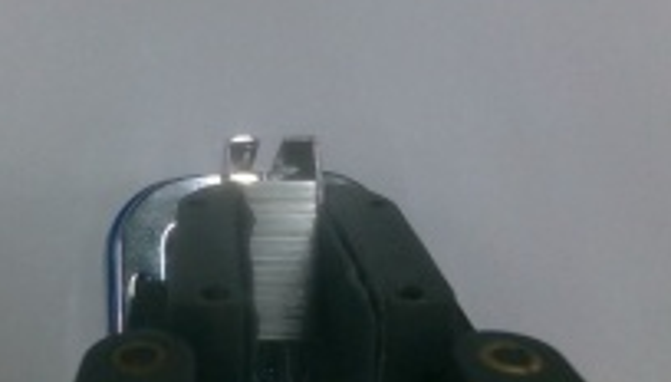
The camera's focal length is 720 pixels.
**Checking: how far is the spot at 317,4 from my camera right now? Round it.**
17 centimeters

**How far from the camera would you say the spot at 636,169 is? Round it.**
17 centimeters

**In terms of depth, which comes first from the camera: the spot at 80,123 or the spot at 656,8?**
the spot at 80,123

**Estimate the distance that separates the spot at 363,149 and the spot at 317,4. Round it.**
4 centimeters

